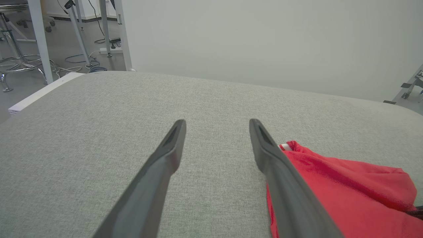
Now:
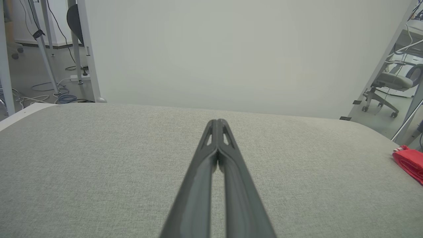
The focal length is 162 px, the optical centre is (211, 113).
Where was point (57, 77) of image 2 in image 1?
[88, 49]
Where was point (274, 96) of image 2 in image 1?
[313, 73]
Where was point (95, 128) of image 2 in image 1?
[135, 94]
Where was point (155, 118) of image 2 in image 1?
[192, 89]
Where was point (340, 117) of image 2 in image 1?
[384, 101]
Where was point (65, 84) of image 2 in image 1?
[96, 56]
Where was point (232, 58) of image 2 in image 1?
[271, 28]
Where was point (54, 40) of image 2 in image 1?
[82, 13]
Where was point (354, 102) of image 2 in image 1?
[403, 85]
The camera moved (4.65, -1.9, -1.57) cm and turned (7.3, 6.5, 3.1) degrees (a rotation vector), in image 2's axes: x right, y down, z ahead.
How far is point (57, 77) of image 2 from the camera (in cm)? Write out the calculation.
Match in image 1: (88, 49)
Lens distortion: too large to triangulate
Estimated depth ≈ 148.1 cm
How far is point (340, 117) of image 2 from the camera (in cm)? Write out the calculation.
Match in image 1: (384, 101)
Lens distortion: too large to triangulate
Estimated depth ≈ 79.8 cm
